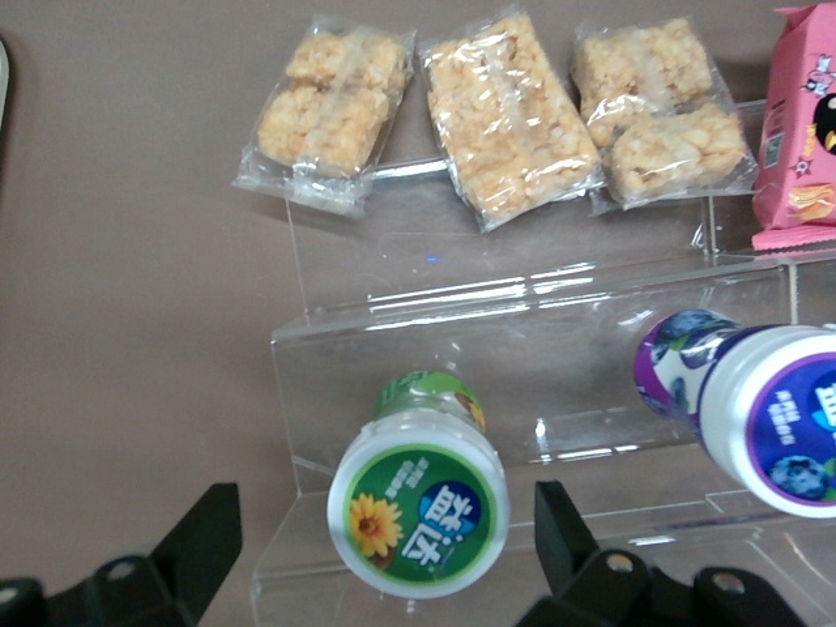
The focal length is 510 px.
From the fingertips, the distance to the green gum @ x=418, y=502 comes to 1.1 centimetres.
